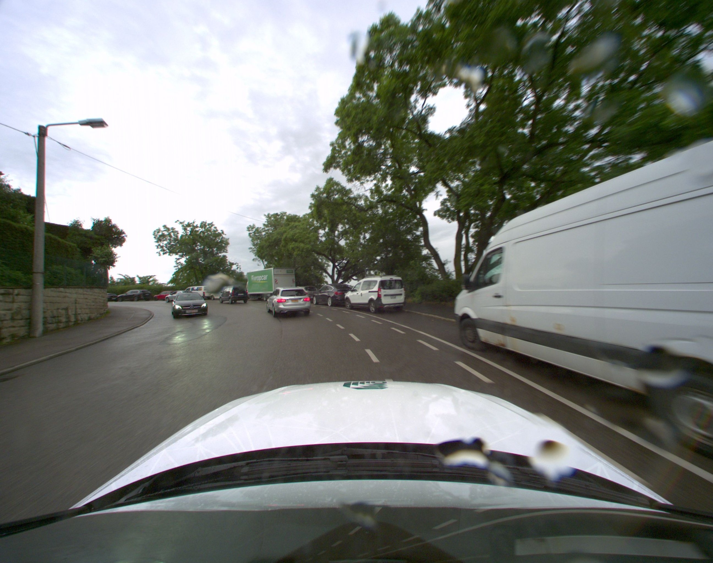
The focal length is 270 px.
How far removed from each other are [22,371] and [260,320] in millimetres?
7137

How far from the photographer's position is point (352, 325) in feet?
32.0

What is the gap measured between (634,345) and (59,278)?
1875 centimetres

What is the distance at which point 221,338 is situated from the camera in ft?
28.2

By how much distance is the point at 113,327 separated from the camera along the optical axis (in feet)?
41.1

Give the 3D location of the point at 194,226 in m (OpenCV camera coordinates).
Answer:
(-26.45, -8.32, 42.35)

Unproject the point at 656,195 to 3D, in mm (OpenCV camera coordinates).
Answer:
(2771, -781, 2508)

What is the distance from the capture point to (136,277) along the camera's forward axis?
166ft

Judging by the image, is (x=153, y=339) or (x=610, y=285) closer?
(x=610, y=285)

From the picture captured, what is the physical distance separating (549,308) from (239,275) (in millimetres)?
43654

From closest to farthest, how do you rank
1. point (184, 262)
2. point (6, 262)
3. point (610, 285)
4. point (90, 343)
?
point (610, 285) < point (90, 343) < point (6, 262) < point (184, 262)

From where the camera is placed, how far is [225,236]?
1631 inches

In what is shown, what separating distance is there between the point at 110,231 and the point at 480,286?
21748 millimetres

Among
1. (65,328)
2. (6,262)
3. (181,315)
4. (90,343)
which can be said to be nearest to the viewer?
(90,343)

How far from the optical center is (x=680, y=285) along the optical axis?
7.58ft

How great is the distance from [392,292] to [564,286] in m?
9.62

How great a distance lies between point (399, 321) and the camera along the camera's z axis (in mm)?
10348

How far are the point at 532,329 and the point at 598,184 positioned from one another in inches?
79.2

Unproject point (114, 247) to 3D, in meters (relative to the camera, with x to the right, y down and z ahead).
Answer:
(-15.86, -2.04, 17.10)

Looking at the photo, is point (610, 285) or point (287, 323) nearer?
point (610, 285)

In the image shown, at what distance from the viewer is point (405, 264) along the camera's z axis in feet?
74.2

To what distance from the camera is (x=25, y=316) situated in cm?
945

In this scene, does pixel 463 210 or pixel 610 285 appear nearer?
pixel 610 285
